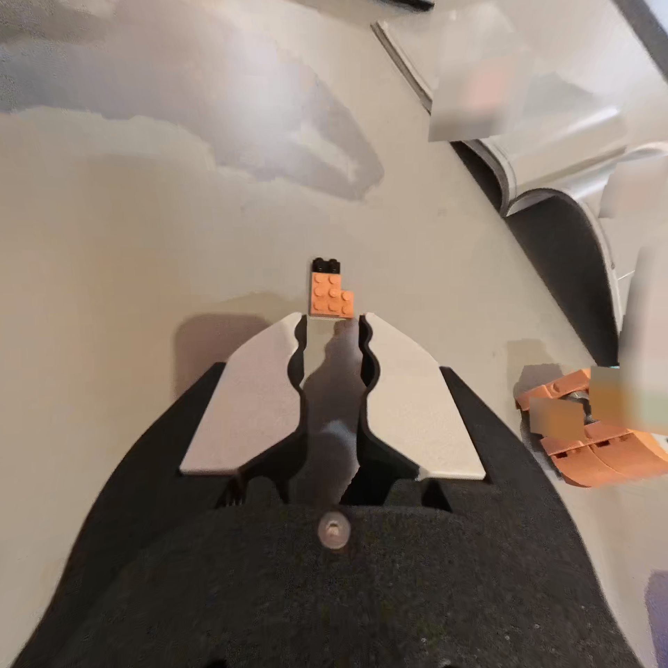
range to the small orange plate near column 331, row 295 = 0.155m
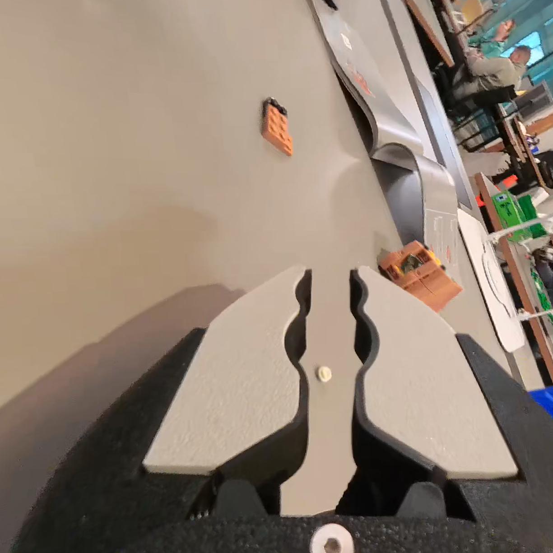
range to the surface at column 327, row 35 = 0.375m
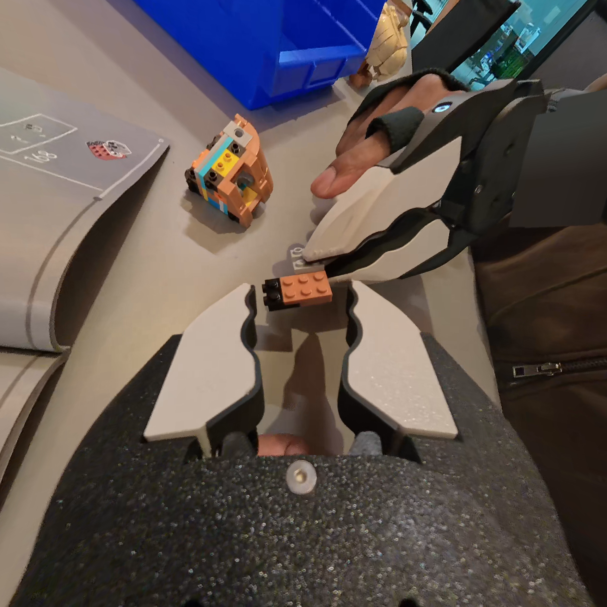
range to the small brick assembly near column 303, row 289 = 0.127m
